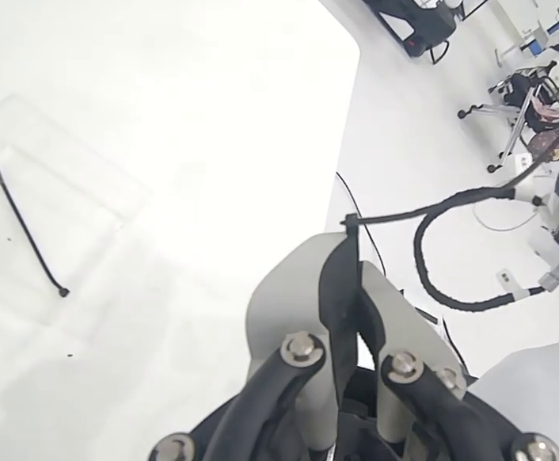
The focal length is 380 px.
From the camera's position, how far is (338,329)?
0.107 m

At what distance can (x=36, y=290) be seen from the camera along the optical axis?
249 millimetres

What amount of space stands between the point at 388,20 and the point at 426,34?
276mm

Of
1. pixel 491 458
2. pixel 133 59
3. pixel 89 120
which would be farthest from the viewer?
pixel 133 59

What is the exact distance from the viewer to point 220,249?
335mm

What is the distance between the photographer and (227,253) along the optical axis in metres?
0.338

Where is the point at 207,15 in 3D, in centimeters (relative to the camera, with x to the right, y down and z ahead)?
(-7.8, -23.8, 45.4)

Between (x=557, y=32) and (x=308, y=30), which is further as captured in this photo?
(x=557, y=32)

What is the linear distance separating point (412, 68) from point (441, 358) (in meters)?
2.945

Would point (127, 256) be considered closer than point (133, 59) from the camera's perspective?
Yes

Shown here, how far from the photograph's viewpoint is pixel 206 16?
1.485 feet

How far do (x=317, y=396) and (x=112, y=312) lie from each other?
218 mm

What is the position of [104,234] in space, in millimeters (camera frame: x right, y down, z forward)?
(-120, 3, 287)

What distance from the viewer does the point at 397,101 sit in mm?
2317

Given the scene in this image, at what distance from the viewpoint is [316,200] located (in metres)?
0.433

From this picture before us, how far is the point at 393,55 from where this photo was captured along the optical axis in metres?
2.519

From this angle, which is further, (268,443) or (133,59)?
(133,59)

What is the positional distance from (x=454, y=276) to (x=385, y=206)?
581 millimetres

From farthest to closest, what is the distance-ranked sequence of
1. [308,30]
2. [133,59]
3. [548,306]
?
[548,306] → [308,30] → [133,59]

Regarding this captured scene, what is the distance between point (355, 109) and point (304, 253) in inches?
79.98

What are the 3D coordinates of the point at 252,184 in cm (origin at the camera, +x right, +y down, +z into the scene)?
(-2.5, -4.5, 38.8)

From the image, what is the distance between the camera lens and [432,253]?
6.313 ft

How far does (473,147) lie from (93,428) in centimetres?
309.7
